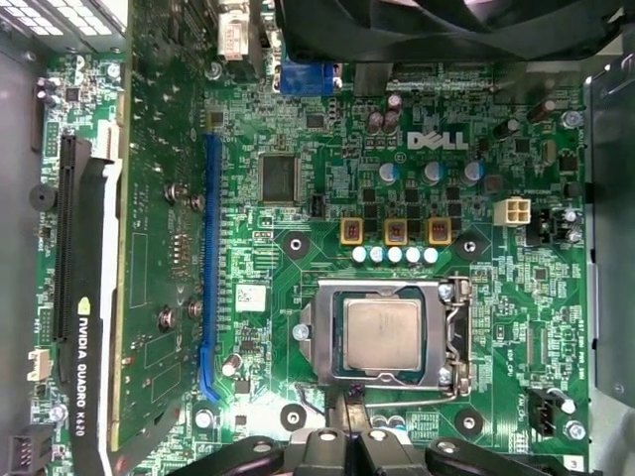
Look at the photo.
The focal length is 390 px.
If I drew a straight line from the green motherboard at (398, 199) to the cpu at (383, 334), how long would it be? Measure in cm.
=> ~5.8 centimeters
Depth reading at the cpu at (383, 334)? Measure in cm.
=> It's about 16.4 centimeters away.
Work out how far the green motherboard at (398, 199) is from the camera's viewpoint. Measure in cm.
=> It's 17.3 centimeters away.
Under 19 centimeters from the camera, point (97, 259)?
=> yes
Which of these two is further from the camera: point (64, 247), point (161, 193)?
=> Point (64, 247).
